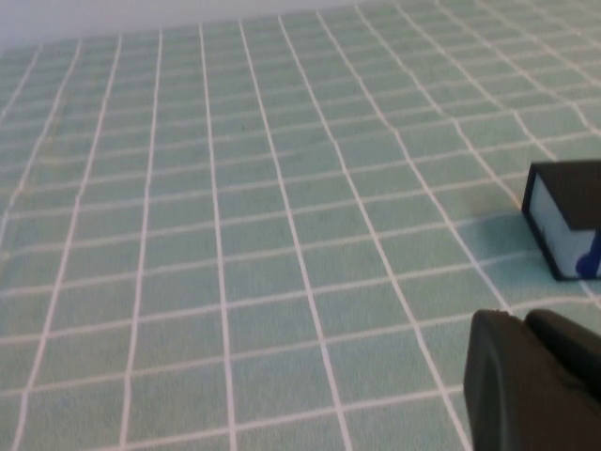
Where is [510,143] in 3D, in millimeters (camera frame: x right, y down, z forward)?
(155, -65, 414)

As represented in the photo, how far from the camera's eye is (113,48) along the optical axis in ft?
2.138

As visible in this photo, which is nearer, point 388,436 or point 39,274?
point 388,436

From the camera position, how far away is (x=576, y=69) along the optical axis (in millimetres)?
499

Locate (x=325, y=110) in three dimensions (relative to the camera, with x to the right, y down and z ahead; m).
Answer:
(0.024, -0.105, 0.484)

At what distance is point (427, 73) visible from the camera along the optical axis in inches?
20.54

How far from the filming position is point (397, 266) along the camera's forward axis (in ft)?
1.057

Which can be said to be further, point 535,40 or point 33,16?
point 33,16

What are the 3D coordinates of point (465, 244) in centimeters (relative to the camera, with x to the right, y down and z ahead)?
(9.8, 0.7, 33.1)

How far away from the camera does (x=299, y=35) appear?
0.634 metres

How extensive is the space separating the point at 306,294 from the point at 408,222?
0.284ft

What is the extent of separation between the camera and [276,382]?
0.873ft

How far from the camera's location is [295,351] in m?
0.280

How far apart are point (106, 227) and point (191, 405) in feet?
0.529

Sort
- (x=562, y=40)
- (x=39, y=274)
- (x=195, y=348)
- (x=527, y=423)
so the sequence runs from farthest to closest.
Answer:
1. (x=562, y=40)
2. (x=39, y=274)
3. (x=195, y=348)
4. (x=527, y=423)

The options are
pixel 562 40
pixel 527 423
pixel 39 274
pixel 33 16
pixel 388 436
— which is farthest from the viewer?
pixel 33 16

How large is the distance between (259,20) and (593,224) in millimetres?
515

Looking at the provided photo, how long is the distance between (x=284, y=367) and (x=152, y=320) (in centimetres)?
8.0

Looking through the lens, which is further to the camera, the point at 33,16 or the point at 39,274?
the point at 33,16

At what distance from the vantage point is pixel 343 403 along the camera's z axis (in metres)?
0.254

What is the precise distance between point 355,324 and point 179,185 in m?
0.185

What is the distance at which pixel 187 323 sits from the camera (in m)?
0.301

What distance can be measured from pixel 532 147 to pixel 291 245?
19.5 centimetres
